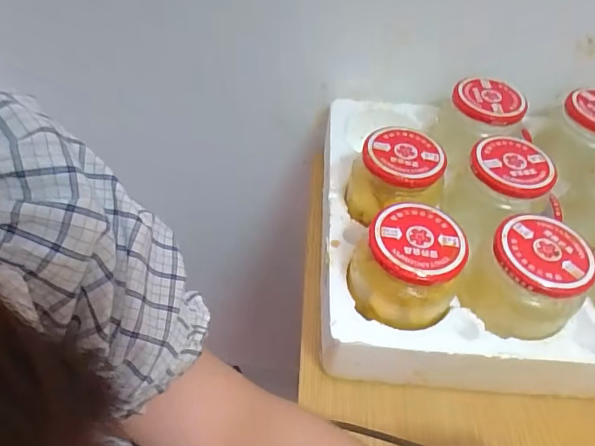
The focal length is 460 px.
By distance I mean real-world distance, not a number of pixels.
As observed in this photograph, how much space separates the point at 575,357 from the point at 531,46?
0.987 feet

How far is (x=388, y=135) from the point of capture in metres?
0.405

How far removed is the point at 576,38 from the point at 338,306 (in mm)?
357

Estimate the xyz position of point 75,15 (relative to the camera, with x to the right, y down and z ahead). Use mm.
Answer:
(-181, -169, 378)

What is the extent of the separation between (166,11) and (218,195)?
0.941 feet

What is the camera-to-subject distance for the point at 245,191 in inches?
23.52

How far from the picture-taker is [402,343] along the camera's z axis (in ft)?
1.136

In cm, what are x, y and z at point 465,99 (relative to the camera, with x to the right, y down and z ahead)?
(16.2, -11.9, 44.9)

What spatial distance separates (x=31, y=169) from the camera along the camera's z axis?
0.574 ft

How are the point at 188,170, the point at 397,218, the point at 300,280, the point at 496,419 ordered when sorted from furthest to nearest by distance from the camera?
the point at 300,280
the point at 188,170
the point at 496,419
the point at 397,218

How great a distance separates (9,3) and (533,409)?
0.555 m

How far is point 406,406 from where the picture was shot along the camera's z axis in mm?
393

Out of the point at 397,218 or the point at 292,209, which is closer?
the point at 397,218

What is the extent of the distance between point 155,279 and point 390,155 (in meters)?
0.232

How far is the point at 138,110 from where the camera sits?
484 millimetres

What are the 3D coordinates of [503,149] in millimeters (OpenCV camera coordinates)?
(180, -64, 406)

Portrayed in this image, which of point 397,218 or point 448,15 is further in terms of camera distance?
point 448,15

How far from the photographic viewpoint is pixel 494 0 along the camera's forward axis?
0.389 meters

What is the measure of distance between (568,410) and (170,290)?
1.150 feet

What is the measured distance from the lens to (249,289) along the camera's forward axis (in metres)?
0.689

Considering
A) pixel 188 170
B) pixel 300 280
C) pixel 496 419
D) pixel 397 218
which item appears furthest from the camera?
pixel 300 280

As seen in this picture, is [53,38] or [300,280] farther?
[300,280]

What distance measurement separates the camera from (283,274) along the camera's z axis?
0.675 metres
